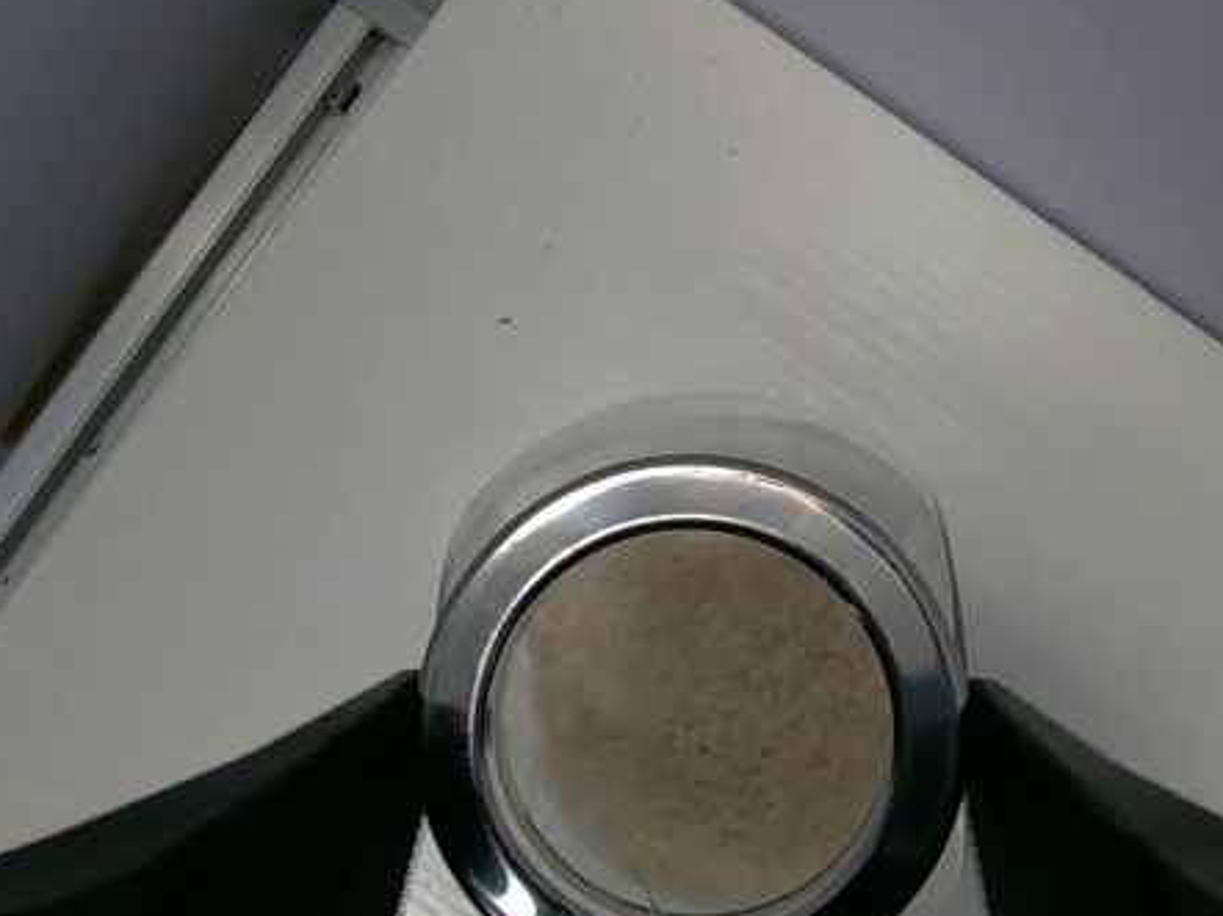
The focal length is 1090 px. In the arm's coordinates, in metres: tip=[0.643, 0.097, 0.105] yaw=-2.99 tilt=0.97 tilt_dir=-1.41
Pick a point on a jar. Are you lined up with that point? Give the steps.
Jar: at (623, 502)
Where the gripper would land, going straight down: (715, 682)
Gap right in the picture ≈ -0.008 m
Gap up in the picture ≈ 0.023 m
Picture right, in the arm's axes = (cos(yaw), sin(yaw)) = (cos(-2.99), sin(-2.99)) = (-0.989, -0.151)
Picture up, in the arm's axes = (-sin(yaw), cos(yaw)) = (0.151, -0.989)
Move = gap right * picture right + gap up * picture up = -0.008 * (-0.989, -0.151) + 0.023 * (0.151, -0.989) = (0.011, -0.022) m
New position = tip + move = (0.643, 0.097) + (0.011, -0.022) = (0.654, 0.075) m
Length of the move = sqrt(0.011^2 + (-0.022)^2) = 0.025 m
Lined up (within 0.02 m)? 0.025 >= 0.02, so no
